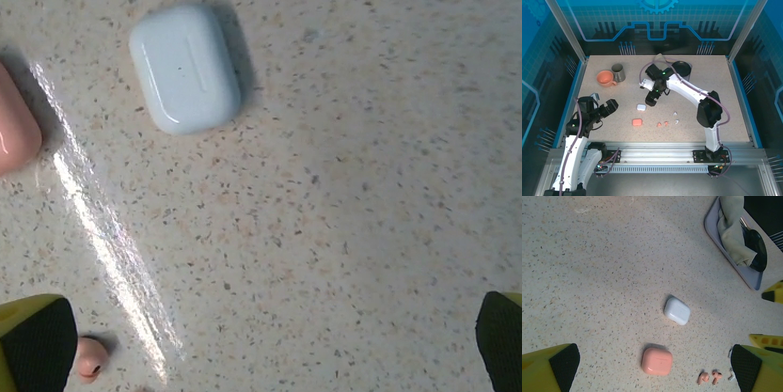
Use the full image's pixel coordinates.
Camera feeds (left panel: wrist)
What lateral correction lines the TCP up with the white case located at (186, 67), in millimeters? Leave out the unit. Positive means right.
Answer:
-40
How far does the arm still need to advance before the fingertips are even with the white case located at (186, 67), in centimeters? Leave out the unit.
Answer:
12.1
